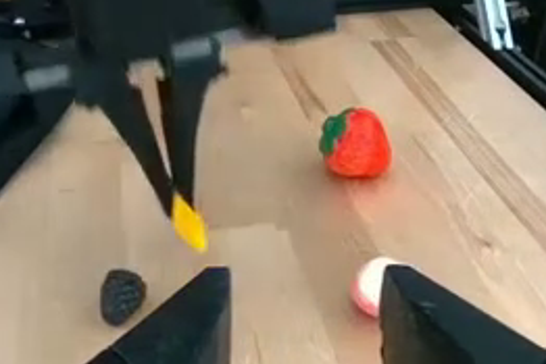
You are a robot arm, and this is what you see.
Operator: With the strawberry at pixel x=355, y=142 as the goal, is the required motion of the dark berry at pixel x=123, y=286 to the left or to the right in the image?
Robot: right
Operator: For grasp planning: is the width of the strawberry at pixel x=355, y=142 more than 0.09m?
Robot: no
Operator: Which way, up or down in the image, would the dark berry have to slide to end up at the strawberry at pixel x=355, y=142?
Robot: up
